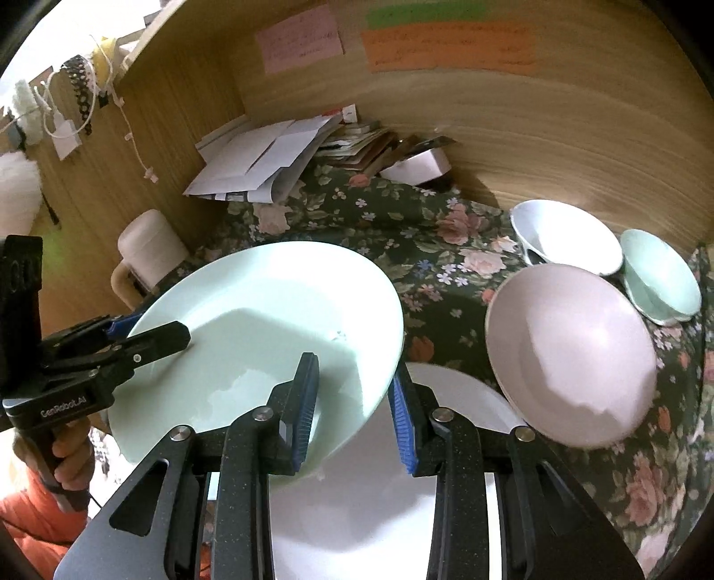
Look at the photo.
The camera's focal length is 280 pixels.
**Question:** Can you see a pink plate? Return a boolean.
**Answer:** true

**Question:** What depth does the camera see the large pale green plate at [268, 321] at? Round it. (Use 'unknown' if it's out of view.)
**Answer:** That's 14 cm.

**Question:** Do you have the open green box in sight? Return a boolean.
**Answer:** false

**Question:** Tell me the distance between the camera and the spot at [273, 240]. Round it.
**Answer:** 37 cm.

